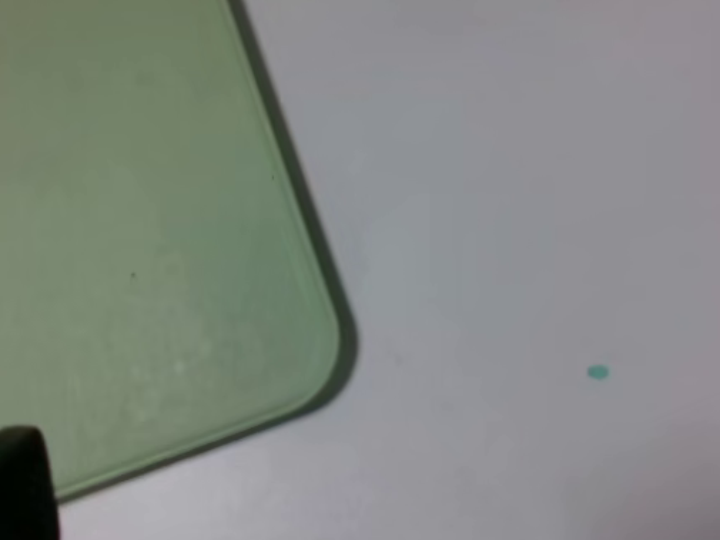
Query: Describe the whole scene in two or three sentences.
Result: A flat, pale green object with a rounded corner, like a tray or board, lies on a plain whitish-grey surface and fills much of the left side. A small teal spot is on the surface at the right, and part of something black shows at the lower left edge. The image is slightly blurry.
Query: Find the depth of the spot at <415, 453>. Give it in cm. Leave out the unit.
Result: 36.6
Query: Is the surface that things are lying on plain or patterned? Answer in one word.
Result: Plain
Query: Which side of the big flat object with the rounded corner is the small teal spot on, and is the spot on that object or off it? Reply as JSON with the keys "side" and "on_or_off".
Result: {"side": "right", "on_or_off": "off"}
